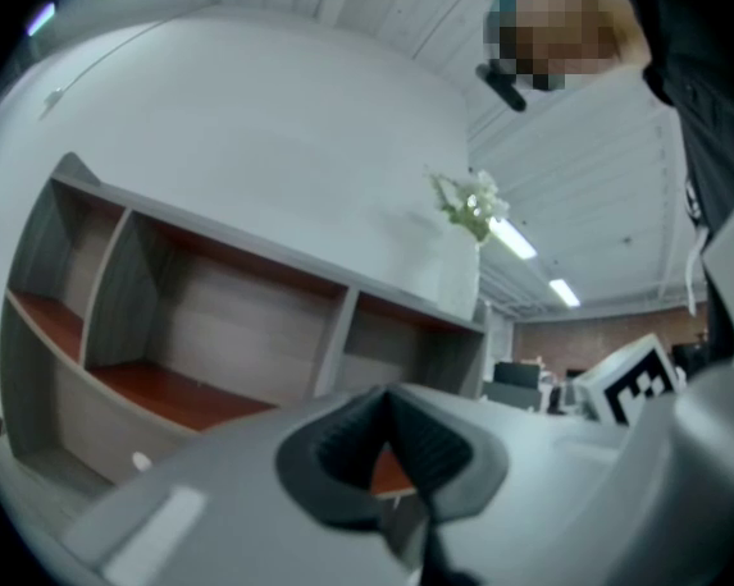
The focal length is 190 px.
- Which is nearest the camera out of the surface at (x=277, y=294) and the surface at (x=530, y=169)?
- the surface at (x=277, y=294)
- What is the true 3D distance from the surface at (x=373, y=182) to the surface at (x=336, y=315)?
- 35.6 cm
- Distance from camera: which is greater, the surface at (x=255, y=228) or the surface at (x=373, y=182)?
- the surface at (x=373, y=182)
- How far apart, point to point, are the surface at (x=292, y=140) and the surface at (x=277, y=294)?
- 36.0 cm
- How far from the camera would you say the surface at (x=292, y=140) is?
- 36.4 cm
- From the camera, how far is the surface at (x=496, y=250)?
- 244.7 cm
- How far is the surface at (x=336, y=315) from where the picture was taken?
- 24.7 cm
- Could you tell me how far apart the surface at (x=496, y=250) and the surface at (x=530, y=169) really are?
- 143.0 cm
